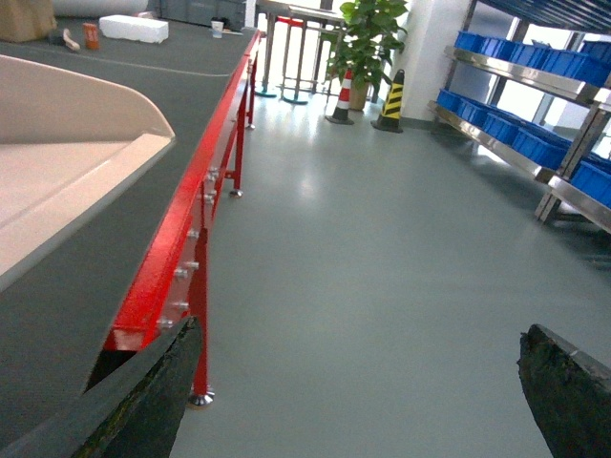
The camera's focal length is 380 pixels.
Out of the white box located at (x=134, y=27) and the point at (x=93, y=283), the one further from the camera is the white box located at (x=134, y=27).
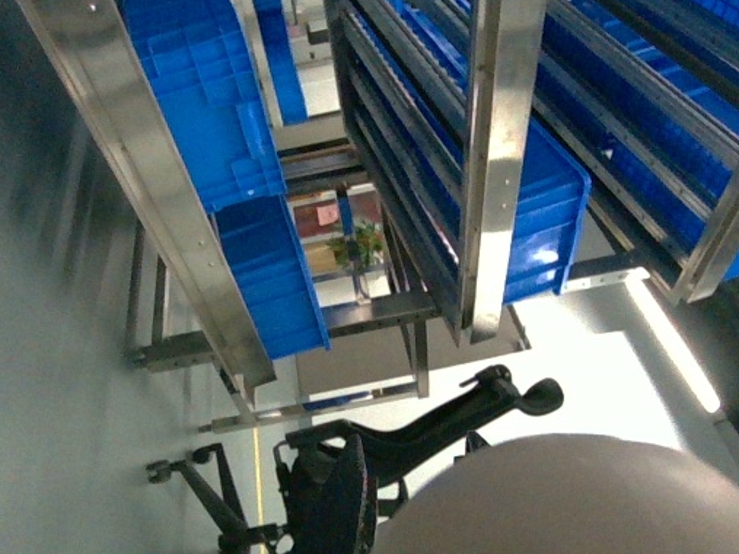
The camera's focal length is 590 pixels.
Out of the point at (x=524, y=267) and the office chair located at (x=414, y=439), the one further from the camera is the office chair located at (x=414, y=439).
